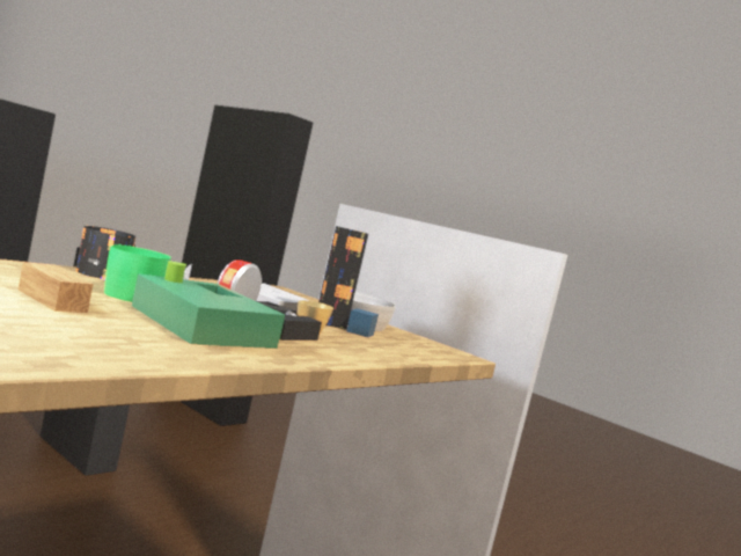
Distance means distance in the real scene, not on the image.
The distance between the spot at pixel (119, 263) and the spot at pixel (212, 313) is 24.2 centimeters.
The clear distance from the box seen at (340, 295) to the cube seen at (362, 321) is 0.6 centimeters.
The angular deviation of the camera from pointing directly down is 85°.
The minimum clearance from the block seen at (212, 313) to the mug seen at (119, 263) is 2.1 centimeters.
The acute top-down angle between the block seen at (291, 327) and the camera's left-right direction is 51°.
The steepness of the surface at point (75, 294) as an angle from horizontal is 90°.
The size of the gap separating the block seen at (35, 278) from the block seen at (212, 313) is 8.5 centimeters.
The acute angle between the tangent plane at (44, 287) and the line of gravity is 0°.
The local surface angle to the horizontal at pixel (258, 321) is 90°.
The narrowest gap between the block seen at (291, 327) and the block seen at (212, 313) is 3.3 centimeters.
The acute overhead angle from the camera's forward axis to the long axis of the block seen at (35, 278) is 51°.
